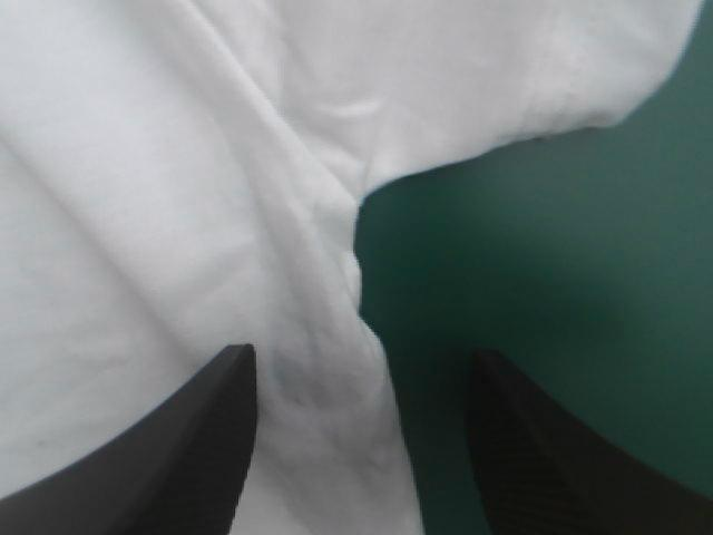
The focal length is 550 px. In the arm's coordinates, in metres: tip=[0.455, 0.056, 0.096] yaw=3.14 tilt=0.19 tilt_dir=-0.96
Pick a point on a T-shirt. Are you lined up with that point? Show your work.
T-shirt: at (196, 147)
Spot straight below the gripper: (363, 378)
Error right in the picture ≈ -0.040 m
Error up in the picture ≈ 0.051 m
Picture right, in the arm's axes = (cos(yaw), sin(yaw)) = (cos(3.14), sin(3.14)) = (-1.000, 0.002)
Picture up, in the arm's axes = (-sin(yaw), cos(yaw)) = (-0.002, -1.000)
Move = error right × picture right + error up × picture up = -0.040 × (-1.000, 0.002) + 0.051 × (-0.002, -1.000) = (0.040, -0.051) m
Target = tip + move = (0.455, 0.056) + (0.040, -0.051) = (0.495, 0.005) m
Distance to move = √(0.040² + (-0.051)²) = 0.065 m
Lined up (within 0.02 m)? 0.065 ≥ 0.02, so no
